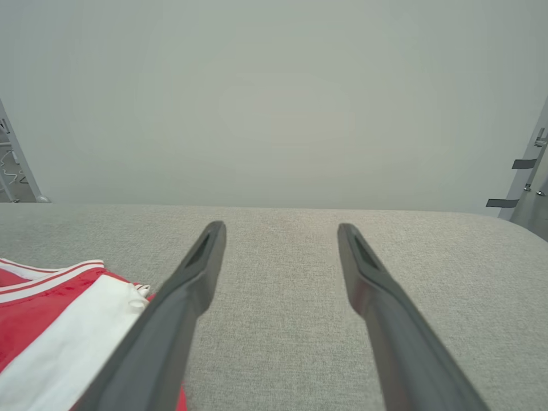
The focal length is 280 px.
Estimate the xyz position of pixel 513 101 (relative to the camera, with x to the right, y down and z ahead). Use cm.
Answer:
(45.3, -19.7, 51.6)

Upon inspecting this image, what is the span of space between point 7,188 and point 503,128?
5.948 ft

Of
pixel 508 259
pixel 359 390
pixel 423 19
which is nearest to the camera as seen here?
pixel 359 390

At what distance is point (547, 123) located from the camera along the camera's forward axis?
52.9 centimetres

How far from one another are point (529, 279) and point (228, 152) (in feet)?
1.788

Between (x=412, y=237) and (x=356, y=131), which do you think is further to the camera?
(x=356, y=131)

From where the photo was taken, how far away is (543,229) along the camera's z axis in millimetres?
1124

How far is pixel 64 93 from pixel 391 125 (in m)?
0.710

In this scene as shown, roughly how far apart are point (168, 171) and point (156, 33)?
0.290 metres

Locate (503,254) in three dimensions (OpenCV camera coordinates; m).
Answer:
(0.283, 0.060, 0.341)

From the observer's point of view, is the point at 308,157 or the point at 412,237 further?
the point at 308,157

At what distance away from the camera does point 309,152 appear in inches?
24.02

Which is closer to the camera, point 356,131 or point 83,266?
point 83,266

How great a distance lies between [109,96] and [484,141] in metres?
0.792

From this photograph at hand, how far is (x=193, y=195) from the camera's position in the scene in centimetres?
69.8

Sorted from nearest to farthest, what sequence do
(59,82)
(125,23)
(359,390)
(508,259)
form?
1. (359,390)
2. (508,259)
3. (125,23)
4. (59,82)

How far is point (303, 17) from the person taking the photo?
19.26 inches

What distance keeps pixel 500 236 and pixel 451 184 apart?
257 millimetres

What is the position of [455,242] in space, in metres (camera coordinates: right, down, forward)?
(0.234, 0.047, 0.359)

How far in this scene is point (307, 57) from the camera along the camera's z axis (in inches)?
20.44

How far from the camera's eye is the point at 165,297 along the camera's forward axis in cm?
7.3

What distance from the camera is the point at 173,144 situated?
2.089 ft

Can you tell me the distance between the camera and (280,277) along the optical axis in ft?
0.961
